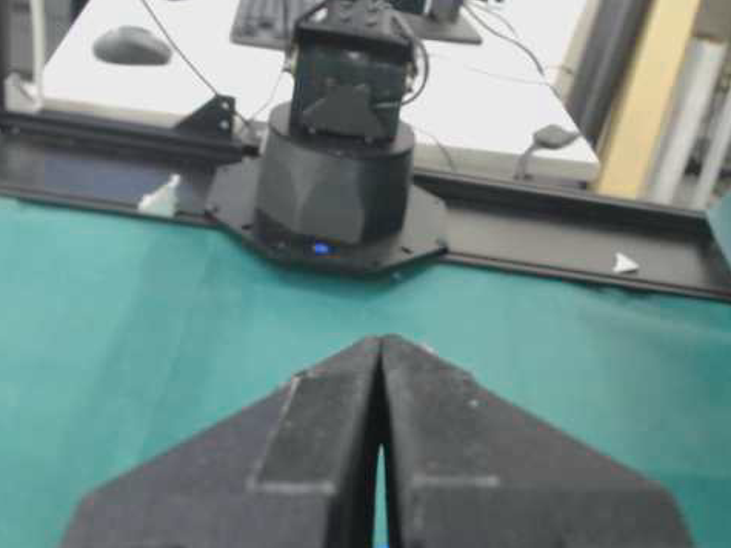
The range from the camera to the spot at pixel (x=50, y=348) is 24.9 inches.
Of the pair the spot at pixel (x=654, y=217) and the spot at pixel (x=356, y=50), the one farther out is the spot at pixel (x=654, y=217).
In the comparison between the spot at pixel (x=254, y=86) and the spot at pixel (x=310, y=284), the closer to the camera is the spot at pixel (x=310, y=284).
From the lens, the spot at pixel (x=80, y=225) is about 30.7 inches away.
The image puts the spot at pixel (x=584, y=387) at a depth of 27.3 inches.
